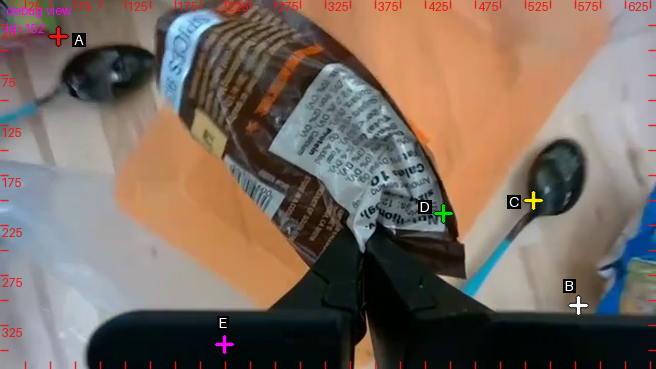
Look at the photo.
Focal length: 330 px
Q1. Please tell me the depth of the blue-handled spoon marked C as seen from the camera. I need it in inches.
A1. 9.5 inches.

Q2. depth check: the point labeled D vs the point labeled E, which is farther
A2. The point labeled D.

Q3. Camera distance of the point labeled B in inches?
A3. 10.1 inches.

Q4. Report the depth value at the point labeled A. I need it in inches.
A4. 10.2 inches.

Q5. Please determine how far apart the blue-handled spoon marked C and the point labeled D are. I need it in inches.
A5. 7.2 inches.

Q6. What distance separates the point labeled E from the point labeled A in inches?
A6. 13.0 inches.

